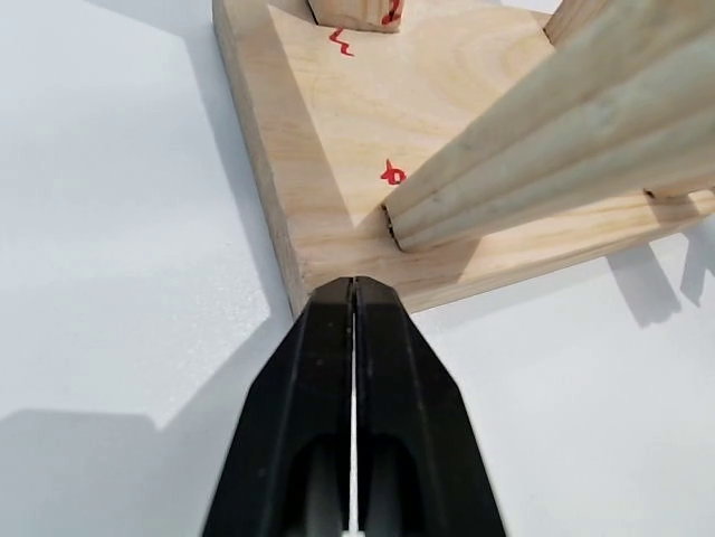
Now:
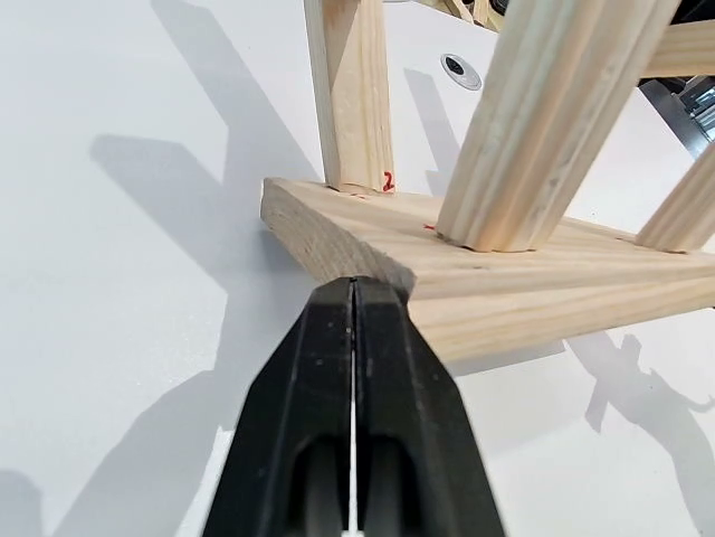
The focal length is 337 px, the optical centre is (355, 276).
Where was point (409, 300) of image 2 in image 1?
moved
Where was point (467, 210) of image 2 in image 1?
moved
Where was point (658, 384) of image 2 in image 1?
out of view
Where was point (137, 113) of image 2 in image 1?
out of view
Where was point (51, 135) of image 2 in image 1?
out of view
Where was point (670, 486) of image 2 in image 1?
out of view
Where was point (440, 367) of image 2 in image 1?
on the gripper
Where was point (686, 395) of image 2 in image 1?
out of view
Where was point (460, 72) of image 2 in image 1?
out of view
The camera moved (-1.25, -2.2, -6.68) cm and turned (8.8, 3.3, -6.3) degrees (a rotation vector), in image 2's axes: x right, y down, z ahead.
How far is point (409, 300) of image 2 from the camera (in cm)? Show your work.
Same point in image 1: it moved, so can't triangulate
Depth by eye ~ 8.4 cm
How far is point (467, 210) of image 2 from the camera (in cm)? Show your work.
Same point in image 1: it moved, so can't triangulate
Depth by eye ~ 11.1 cm
